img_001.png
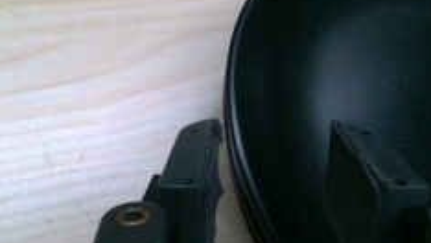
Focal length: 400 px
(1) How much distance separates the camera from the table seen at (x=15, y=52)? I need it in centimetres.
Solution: 18.5
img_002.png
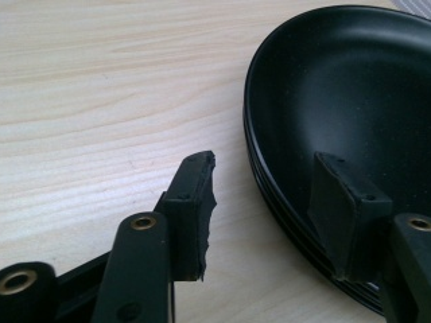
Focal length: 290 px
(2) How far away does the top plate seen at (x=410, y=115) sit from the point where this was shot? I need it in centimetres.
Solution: 19.7
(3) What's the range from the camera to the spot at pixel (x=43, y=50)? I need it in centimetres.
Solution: 22.6
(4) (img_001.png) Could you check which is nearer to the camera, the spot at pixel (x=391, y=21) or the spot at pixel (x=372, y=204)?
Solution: spot at pixel (x=372, y=204)
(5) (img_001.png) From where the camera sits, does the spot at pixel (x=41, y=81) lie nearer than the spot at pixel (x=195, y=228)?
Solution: No
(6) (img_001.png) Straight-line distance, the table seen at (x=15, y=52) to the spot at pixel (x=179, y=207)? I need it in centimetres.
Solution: 14.4
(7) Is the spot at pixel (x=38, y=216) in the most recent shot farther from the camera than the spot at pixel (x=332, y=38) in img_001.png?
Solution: No
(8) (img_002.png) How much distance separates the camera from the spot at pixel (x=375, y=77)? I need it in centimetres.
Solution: 20.6
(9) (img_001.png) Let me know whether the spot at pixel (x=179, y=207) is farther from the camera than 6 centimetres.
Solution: Yes
